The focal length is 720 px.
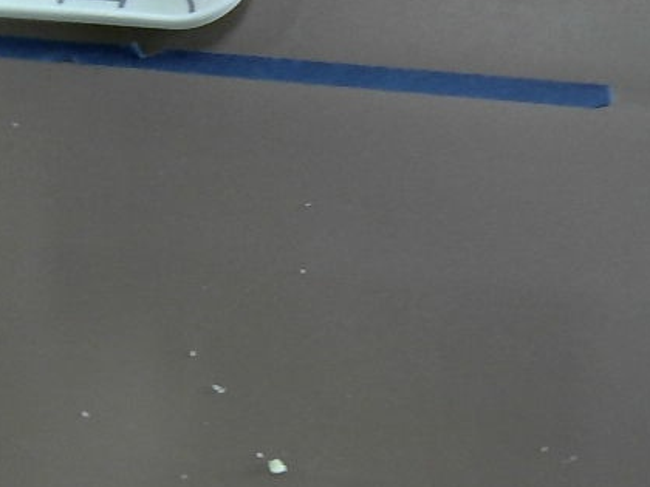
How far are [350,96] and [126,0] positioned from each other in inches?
4.09

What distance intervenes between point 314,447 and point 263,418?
0.023m

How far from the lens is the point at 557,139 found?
11.44 inches

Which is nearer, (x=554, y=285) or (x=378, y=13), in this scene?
(x=554, y=285)

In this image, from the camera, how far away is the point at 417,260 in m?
0.288

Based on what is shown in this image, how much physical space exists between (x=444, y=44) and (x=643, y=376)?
0.156 metres

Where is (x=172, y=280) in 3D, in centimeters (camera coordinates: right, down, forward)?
(-6.2, 1.5, 29.3)

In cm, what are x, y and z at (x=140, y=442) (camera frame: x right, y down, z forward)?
(-7.4, 8.0, 28.5)

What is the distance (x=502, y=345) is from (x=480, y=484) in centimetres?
5.5

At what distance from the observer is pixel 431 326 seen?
28.4 cm

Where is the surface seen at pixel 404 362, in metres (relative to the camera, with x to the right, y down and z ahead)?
(0.032, 0.048, 0.282)

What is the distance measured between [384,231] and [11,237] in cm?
15.5

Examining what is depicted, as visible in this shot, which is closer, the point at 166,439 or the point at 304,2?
the point at 166,439

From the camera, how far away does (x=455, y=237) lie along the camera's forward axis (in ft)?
0.945

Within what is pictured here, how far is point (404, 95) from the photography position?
0.977ft

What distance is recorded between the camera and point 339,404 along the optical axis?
282mm

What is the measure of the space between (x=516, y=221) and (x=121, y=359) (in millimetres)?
169

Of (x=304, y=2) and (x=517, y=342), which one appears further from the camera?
(x=304, y=2)

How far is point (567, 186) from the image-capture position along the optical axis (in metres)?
0.288

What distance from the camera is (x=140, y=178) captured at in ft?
0.985

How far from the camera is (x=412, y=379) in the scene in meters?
0.281
